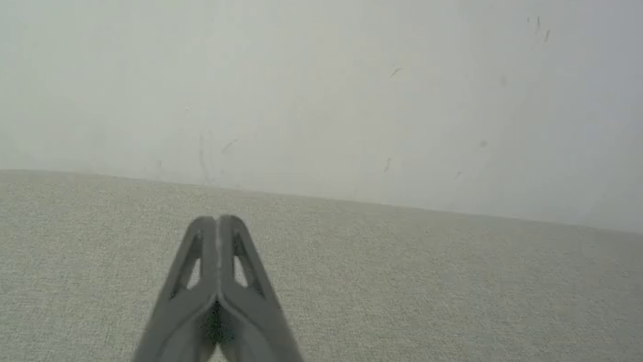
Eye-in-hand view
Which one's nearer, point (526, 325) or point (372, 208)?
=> point (526, 325)
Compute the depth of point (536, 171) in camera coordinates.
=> 701 mm
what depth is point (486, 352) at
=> 302 mm
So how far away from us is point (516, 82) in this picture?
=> 624 mm
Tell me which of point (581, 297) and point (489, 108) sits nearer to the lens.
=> point (581, 297)
